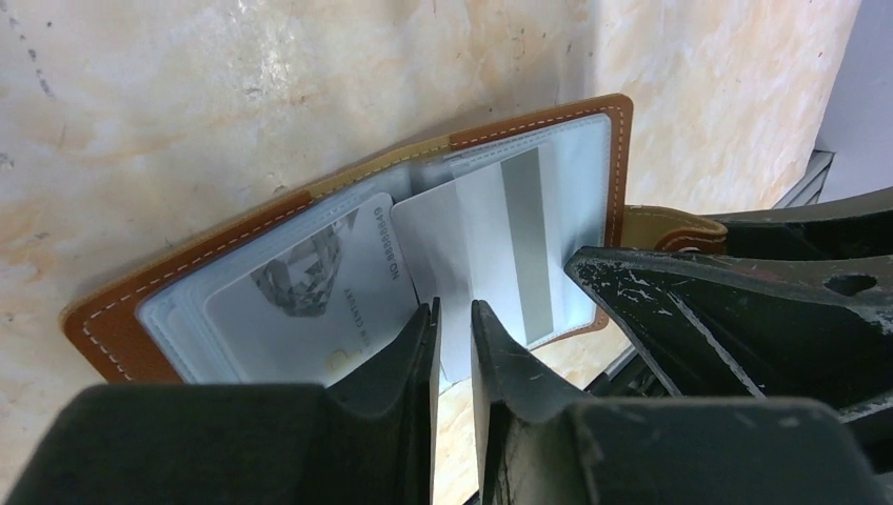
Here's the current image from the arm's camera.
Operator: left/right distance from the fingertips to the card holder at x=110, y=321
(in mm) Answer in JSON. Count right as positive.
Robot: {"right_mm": -71}
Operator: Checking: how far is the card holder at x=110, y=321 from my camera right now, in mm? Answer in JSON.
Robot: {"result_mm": 93}
